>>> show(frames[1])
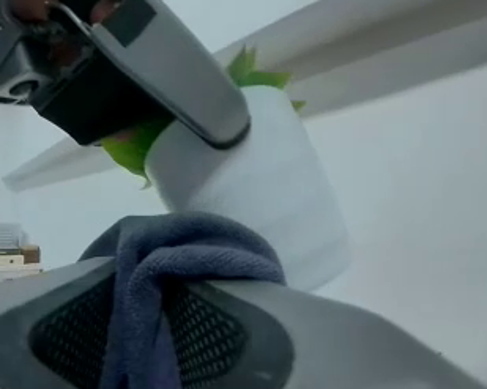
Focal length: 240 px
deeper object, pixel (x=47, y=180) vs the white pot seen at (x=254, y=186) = pixel (x=47, y=180)
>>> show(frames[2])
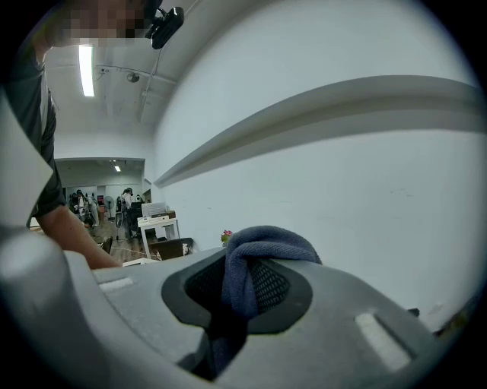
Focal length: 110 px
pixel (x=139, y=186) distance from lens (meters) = 4.70
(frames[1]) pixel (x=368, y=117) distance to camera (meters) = 0.50
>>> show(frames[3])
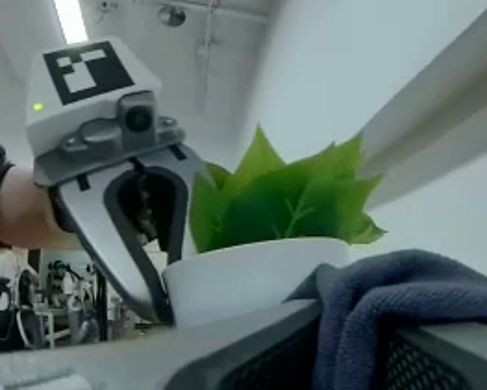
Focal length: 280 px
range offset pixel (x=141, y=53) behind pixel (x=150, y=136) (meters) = 2.45
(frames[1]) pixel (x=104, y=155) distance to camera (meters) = 0.92
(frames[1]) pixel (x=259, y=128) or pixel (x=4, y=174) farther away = pixel (x=4, y=174)
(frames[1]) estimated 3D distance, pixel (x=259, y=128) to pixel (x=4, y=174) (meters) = 2.64
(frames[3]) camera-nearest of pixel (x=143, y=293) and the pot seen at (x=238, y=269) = pot seen at (x=238, y=269)
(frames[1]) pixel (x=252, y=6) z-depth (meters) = 0.43
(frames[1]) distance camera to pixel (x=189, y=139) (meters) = 0.12
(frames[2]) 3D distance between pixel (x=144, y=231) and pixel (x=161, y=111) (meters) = 2.46
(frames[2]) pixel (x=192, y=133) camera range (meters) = 0.87
